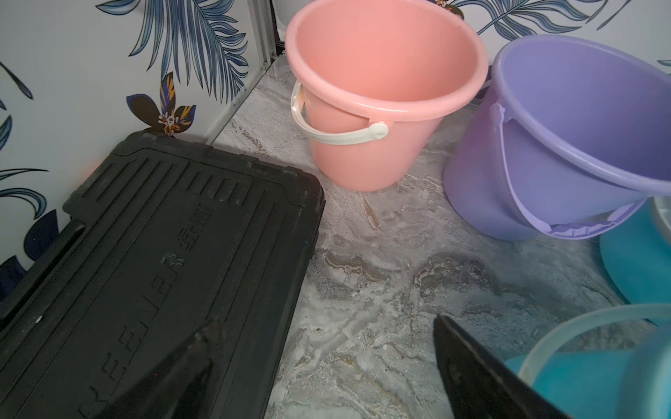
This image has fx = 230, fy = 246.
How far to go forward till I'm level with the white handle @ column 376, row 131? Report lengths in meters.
0.149 meters.

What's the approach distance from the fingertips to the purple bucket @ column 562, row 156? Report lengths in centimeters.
12.2 centimeters.

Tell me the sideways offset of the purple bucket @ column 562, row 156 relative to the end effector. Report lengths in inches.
7.4 inches right.

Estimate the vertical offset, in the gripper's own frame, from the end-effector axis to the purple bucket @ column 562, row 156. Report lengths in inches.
1.3 inches up.

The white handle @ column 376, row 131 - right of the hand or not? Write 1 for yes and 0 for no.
1

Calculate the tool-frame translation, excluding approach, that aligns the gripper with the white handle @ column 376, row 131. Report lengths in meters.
0.040 meters right, 0.046 meters up.

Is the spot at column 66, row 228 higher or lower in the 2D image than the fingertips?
Higher.

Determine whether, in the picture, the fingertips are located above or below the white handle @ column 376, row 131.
Below.

